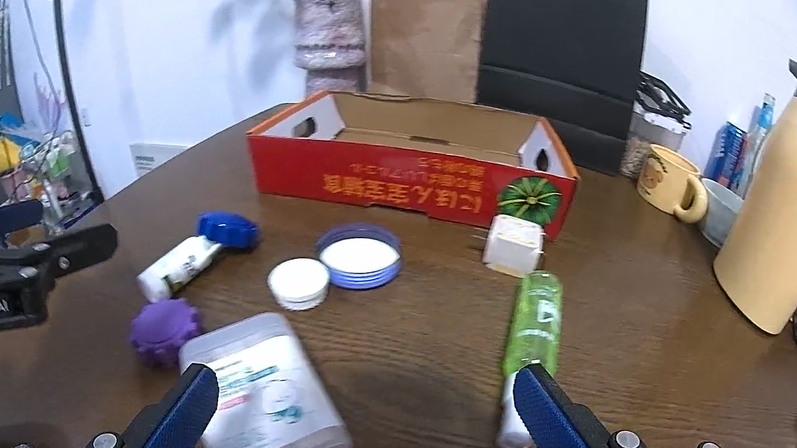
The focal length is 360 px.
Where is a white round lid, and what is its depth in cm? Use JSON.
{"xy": [357, 254], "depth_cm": 29.1}
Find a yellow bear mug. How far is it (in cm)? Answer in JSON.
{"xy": [669, 183], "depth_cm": 36.0}
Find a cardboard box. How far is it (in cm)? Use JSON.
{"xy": [444, 160], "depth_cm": 29.6}
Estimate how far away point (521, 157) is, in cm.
46.7
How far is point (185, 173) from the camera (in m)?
0.441
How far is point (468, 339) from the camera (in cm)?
22.7
